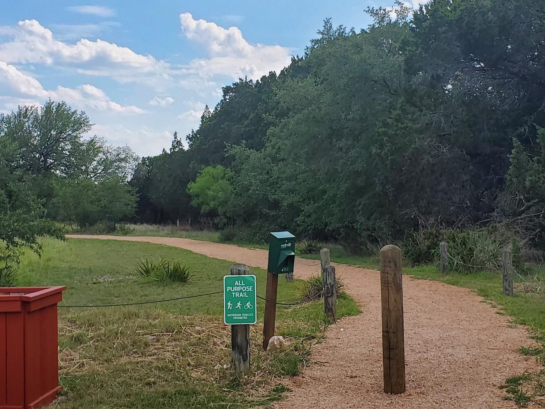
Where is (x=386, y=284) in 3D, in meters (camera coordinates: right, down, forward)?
(1.14, 0.80, 6.63)

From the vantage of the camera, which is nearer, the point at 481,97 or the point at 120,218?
the point at 481,97

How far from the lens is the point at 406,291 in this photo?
558 inches

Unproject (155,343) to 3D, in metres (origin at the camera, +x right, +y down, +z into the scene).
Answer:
(-1.52, 1.80, 8.55)

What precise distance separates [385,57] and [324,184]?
19.3 ft

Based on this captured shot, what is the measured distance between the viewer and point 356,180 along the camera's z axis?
26075mm

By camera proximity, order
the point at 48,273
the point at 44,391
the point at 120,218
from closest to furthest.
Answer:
the point at 44,391 → the point at 48,273 → the point at 120,218

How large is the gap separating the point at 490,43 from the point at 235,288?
18603mm

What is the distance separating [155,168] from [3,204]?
182 ft

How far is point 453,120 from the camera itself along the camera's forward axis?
2302 cm

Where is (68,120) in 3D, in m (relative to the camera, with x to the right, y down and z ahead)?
(-18.99, -7.79, 61.49)

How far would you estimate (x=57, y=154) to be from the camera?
203 ft

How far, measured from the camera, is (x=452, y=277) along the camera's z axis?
16332 mm

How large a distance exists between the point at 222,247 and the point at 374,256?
11201mm

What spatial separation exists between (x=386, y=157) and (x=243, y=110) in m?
34.1

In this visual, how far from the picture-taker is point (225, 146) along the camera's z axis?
57.7 m

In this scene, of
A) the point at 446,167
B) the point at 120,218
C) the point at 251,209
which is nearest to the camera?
the point at 446,167

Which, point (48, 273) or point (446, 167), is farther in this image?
point (446, 167)

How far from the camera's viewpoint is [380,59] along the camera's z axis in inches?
1020

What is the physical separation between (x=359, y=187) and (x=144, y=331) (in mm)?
18540

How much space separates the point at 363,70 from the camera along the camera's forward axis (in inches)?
1019

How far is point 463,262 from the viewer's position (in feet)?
57.3

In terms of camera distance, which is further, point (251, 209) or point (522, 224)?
point (251, 209)
